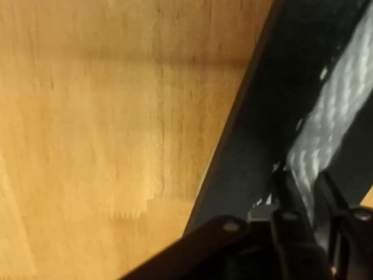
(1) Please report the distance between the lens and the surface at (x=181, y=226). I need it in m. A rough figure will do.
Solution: about 0.27 metres
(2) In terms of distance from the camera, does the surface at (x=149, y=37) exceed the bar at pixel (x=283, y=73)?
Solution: yes
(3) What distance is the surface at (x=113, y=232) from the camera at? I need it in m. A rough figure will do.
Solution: about 0.27 metres
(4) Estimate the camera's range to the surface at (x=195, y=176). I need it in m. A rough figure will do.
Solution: about 0.24 metres
